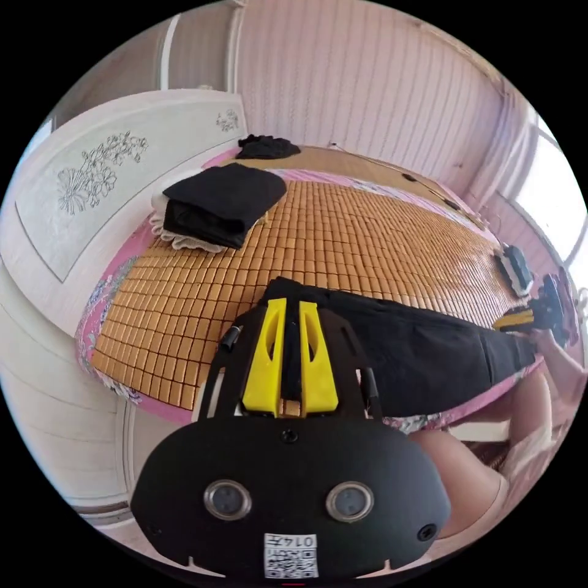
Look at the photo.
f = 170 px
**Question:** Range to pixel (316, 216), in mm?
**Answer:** 527 millimetres or so.

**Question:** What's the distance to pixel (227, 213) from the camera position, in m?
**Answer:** 0.334 metres or so.

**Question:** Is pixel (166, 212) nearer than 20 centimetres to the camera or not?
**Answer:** Nope.

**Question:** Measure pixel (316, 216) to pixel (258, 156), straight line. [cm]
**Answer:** 90.3 centimetres

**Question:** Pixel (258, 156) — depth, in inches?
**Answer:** Pixel (258, 156) sits about 37.1 inches away.

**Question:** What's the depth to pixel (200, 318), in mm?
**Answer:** About 311 millimetres from the camera.

